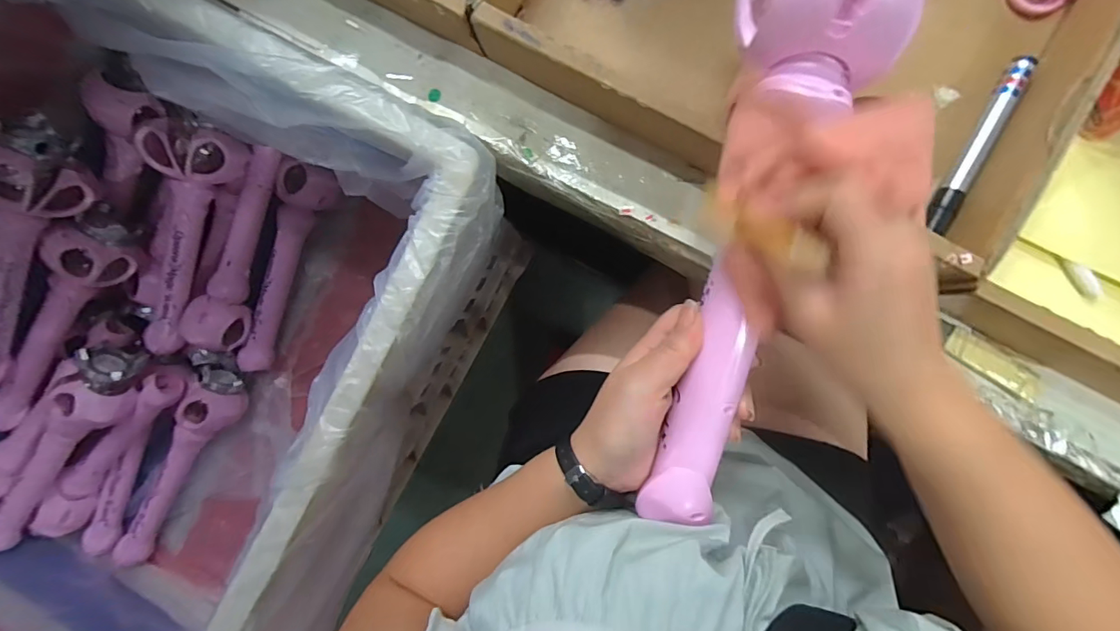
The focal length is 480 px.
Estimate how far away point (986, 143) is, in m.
0.310
